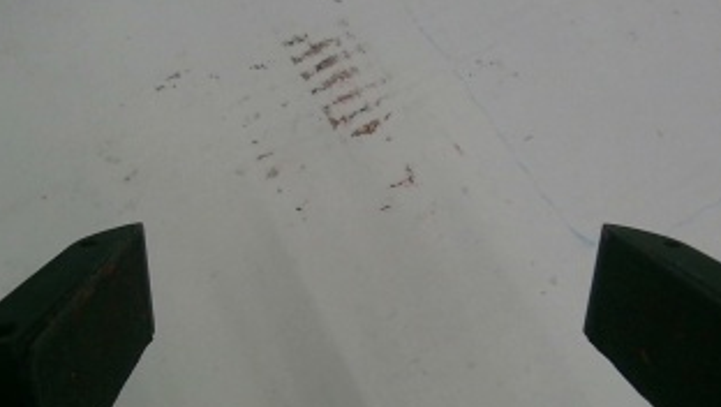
Find out if the surface at 479,331 is farther than 50 cm from the camera
(Y/N)

N

What is the direct line distance between the surface at 33,107 and the surface at 419,396 (centimetres)? Tell me briefly.

Estimated: 23.0 cm.

Estimate the camera's range to the surface at 211,352. (Unit: centimetres) Answer in a sentence.

The depth is 20.7 cm.

The surface at 366,107 is how far from the surface at 479,331 (centimetres)? Tell me briefly.

approx 12.4 cm

Taking depth into account, what's the distance between the surface at 537,301 and the surface at 45,102 (centimetres)? Tell me briefly.

Estimated: 25.8 cm.

The surface at 419,396 is how far from the camera (centimetres)? Answer in a sentence.

I'd estimate 21.3 cm.

